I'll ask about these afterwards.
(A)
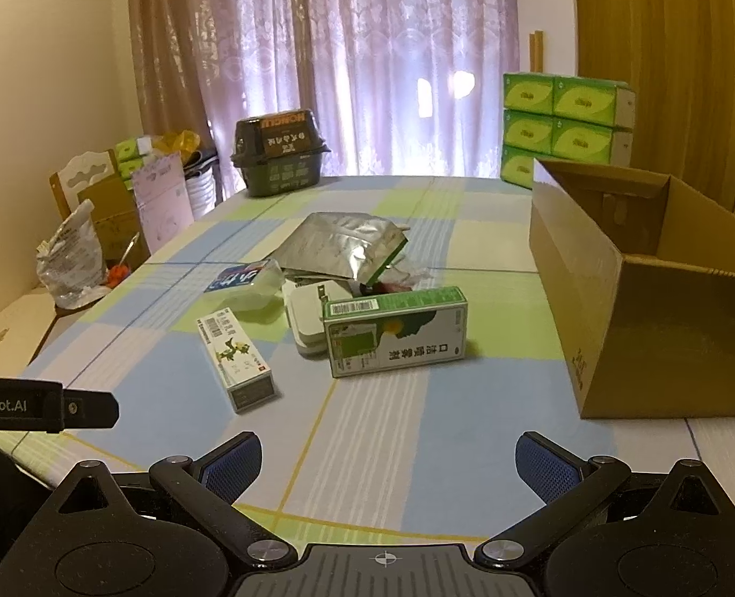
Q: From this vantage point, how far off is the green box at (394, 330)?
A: 31.8 cm
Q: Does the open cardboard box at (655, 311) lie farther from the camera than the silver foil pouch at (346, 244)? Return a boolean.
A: false
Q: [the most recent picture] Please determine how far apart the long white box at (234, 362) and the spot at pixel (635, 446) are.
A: 32.2 cm
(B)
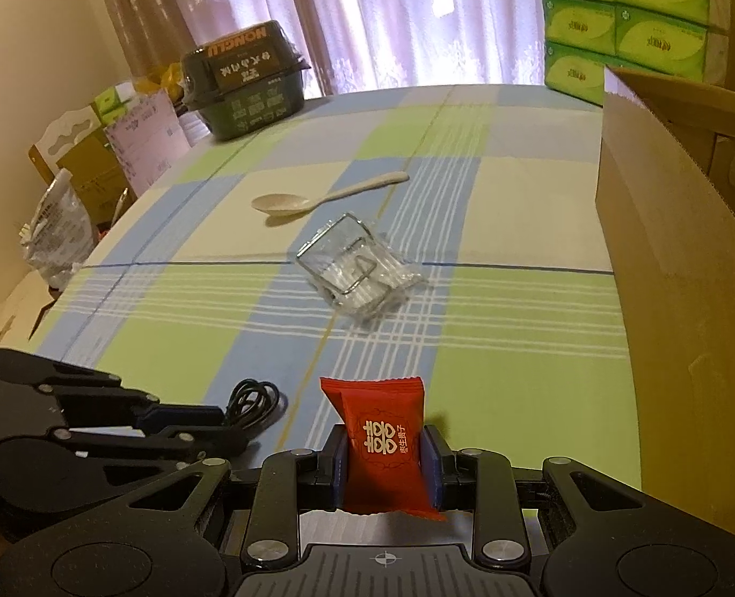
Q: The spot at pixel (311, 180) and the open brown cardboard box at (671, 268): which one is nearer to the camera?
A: the open brown cardboard box at (671, 268)
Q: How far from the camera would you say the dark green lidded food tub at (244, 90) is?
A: 55.9 cm
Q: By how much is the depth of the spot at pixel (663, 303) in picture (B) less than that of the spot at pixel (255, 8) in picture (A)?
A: 125.2 cm
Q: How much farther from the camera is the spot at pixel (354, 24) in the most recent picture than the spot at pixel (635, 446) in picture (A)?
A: 102.6 cm
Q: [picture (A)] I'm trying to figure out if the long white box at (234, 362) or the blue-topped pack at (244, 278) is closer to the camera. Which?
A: the long white box
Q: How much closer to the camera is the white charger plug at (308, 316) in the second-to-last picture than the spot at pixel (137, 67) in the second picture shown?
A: 112.8 cm
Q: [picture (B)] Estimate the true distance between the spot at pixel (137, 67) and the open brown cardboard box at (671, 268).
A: 215.7 cm
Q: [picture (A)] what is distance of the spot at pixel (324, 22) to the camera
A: 142.4 cm
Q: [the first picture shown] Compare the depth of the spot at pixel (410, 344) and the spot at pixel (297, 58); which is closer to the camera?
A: the spot at pixel (410, 344)
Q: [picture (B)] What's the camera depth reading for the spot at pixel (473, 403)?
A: 20.9 cm
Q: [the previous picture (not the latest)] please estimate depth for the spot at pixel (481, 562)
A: 5.1 cm
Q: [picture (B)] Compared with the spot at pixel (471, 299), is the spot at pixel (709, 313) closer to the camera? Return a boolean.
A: true
